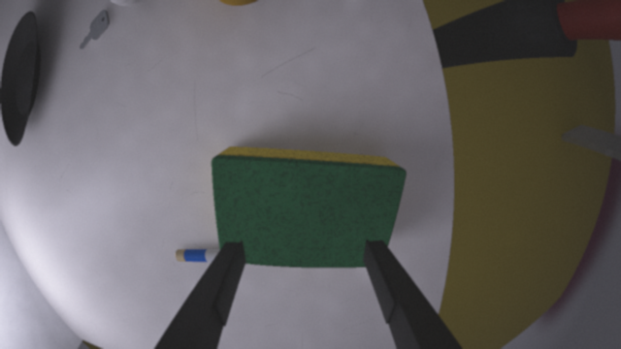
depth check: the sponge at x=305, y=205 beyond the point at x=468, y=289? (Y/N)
N
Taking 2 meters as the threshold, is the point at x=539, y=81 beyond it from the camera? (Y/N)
N
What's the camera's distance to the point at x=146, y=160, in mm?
134 millimeters
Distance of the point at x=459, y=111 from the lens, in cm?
75.2 centimeters
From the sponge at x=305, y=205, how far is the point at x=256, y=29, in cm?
11.0 centimeters
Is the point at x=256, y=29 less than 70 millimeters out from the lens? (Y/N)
N
